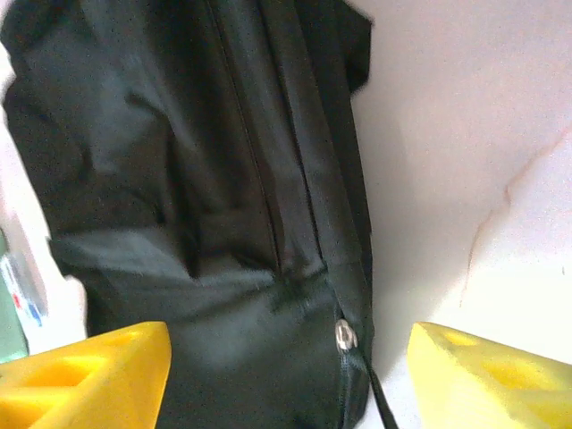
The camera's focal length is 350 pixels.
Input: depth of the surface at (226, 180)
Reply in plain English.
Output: Roughly 0.197 metres from the viewpoint.
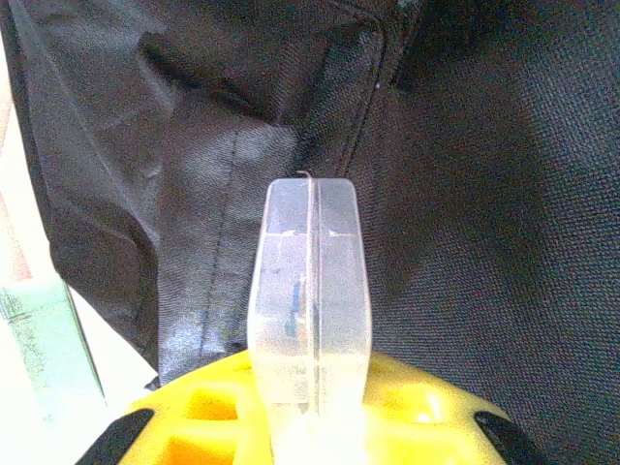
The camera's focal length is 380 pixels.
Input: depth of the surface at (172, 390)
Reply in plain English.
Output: Roughly 0.070 metres from the viewpoint.
